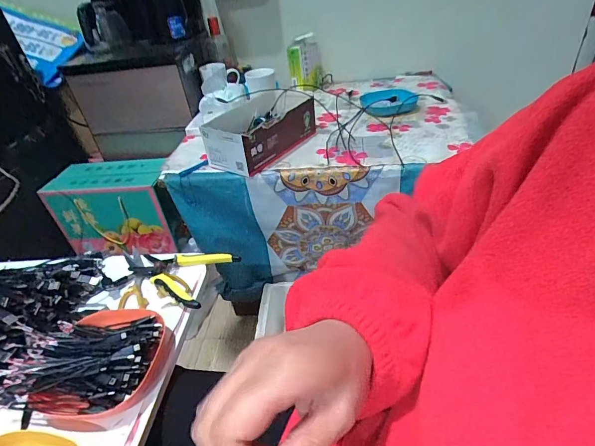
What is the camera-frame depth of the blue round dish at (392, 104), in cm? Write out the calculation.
Edge pixels: (360, 105), (418, 98)
Physical span parallel to the image plane ≈ 16.2 cm
Span in pixels = √((418 - 360)² + (105 - 98)²) = 58 px
Focal length ≈ 360 px
Distance from the camera = focal length × physical span / span in pixels = 360 × 16.2 / 58 = 100.6 cm
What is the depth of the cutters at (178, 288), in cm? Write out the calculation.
Edge pixels: (125, 259), (240, 259)
Physical span parallel to the image plane ≈ 17.7 cm
Span in pixels = 240 - 125 = 115 px
Distance from the camera = focal length × physical span / span in pixels = 360 × 17.7 / 115 = 55.4 cm
